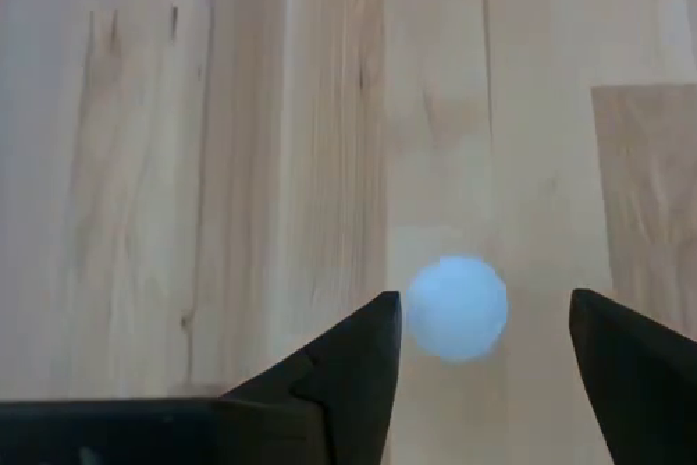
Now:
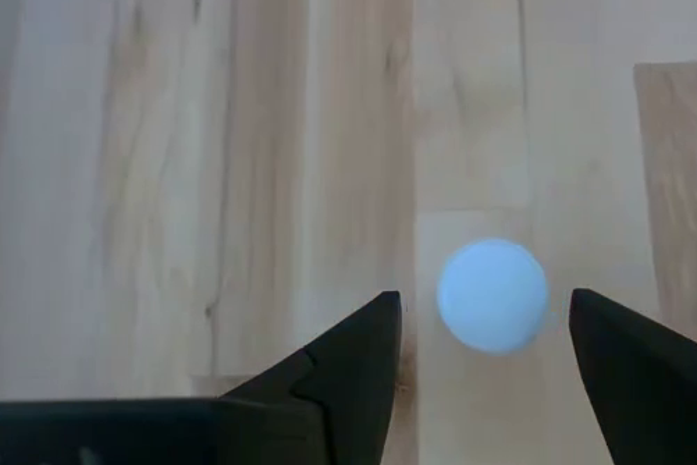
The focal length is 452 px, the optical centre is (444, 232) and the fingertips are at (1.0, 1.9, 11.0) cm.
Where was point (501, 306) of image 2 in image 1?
[465, 317]
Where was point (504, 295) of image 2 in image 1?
[467, 307]
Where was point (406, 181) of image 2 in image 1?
[379, 196]
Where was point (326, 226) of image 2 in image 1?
[300, 240]
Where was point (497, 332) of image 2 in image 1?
[463, 342]
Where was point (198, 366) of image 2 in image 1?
[174, 375]
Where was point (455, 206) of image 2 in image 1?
[425, 221]
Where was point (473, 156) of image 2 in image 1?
[442, 172]
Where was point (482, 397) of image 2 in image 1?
[451, 404]
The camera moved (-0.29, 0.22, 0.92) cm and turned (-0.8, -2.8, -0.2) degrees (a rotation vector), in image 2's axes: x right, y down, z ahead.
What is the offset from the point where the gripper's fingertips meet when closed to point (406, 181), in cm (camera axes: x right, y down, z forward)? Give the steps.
Match in image 1: (379, 196)
Lens distortion: small
Corrected for the turn = (379, 196) rotated by (0.8, 2.8, 0.2) degrees = (401, 190)
Parallax in y = 190 − 181 = 9 px, too small to triangulate
Depth by eye ≈ 17.5 cm
Right of the camera = (x − centre x) × depth ÷ focal length = (406 − 444) × 17.5 ÷ 452 = -1.5 cm
Down from the camera = (y − centre y) × depth ÷ focal length = (181 − 232) × 17.5 ÷ 452 = -2.0 cm
Offset = (right, down, depth) − fingertips = (-1.5, -2.0, 17.5) − (1.0, 1.9, 11.0) = (-2.5, -3.9, 6.5) cm
Would the fingertips close on that exact spot? no
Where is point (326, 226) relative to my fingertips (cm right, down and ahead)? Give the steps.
Match in image 1: (300, 240)
Lens distortion: small
Corrected for the turn = (300, 240) rotated by (0.8, 2.8, 0.2) degrees = (324, 233)
Parallax in y = 233 − 226 = 7 px, too small to triangulate
Depth by eye ≈ 17.4 cm
Right of the camera = (x − centre x) × depth ÷ focal length = (326 − 444) × 17.4 ÷ 452 = -4.5 cm
Down from the camera = (y − centre y) × depth ÷ focal length = (226 − 232) × 17.4 ÷ 452 = -0.2 cm
Offset = (right, down, depth) − fingertips = (-4.5, -0.2, 17.4) − (1.0, 1.9, 11.0) = (-5.5, -2.1, 6.4) cm
Would the fingertips close on that exact spot? no
